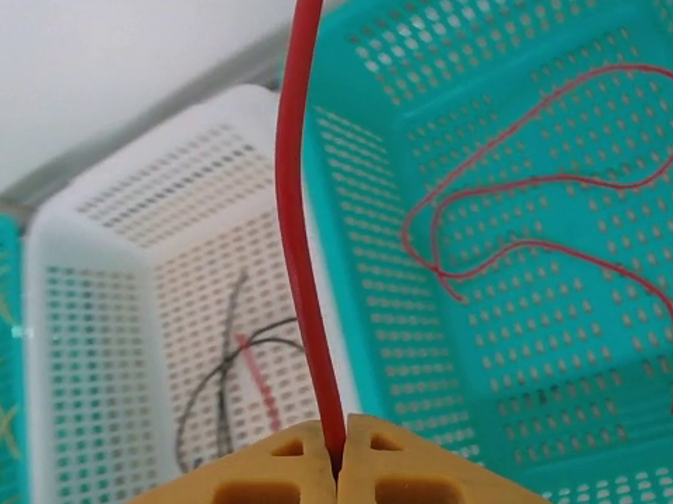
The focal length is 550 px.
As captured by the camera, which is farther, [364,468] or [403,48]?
[403,48]

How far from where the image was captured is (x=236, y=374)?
1.499ft

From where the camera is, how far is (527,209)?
378 millimetres

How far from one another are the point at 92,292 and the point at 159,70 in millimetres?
223

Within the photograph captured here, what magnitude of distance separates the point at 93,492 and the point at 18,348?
129mm

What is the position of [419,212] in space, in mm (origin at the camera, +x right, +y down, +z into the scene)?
(62, -29, 414)

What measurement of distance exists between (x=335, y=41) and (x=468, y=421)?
26.5cm

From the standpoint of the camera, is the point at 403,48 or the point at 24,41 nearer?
the point at 403,48

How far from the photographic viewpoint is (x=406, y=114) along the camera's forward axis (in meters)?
0.432

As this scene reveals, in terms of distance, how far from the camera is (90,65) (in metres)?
0.511

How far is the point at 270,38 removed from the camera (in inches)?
20.87

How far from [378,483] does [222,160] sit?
39.4 cm

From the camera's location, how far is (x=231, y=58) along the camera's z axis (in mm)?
543

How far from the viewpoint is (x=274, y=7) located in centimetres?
49.4

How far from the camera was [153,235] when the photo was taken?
0.507m

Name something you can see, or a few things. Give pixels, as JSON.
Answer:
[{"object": "red cable", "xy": [298, 194]}]

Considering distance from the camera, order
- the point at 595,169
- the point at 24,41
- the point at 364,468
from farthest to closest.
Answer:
the point at 24,41
the point at 595,169
the point at 364,468

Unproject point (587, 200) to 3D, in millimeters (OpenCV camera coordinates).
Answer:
(165, -34, 361)
